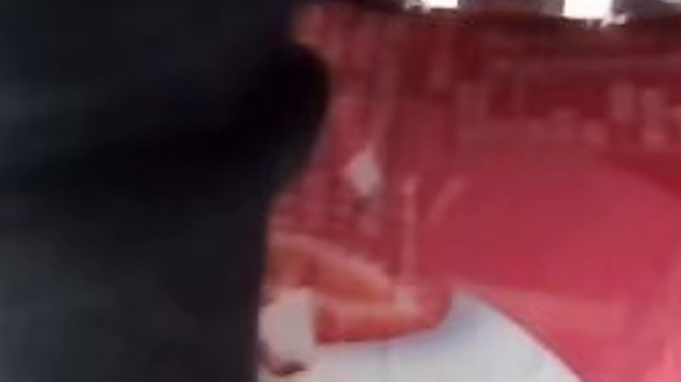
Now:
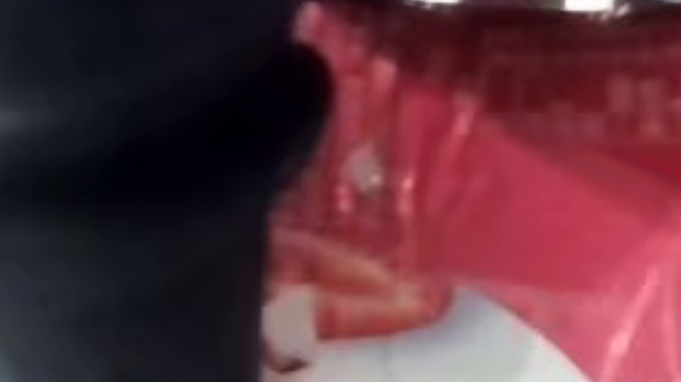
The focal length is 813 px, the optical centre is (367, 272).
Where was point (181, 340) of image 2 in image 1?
on the gripper
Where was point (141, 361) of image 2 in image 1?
on the gripper
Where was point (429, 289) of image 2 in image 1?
moved
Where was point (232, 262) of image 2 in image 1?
on the gripper
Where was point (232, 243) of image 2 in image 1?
on the gripper
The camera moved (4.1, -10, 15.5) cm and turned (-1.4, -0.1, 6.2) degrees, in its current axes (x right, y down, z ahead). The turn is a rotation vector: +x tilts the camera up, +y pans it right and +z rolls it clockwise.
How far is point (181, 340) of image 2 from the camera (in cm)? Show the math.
Same point in image 1: it moves with the camera, so can't triangulate
Depth ≈ 6.2 cm
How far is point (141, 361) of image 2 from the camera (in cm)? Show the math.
Same point in image 1: it moves with the camera, so can't triangulate
Depth ≈ 6.1 cm
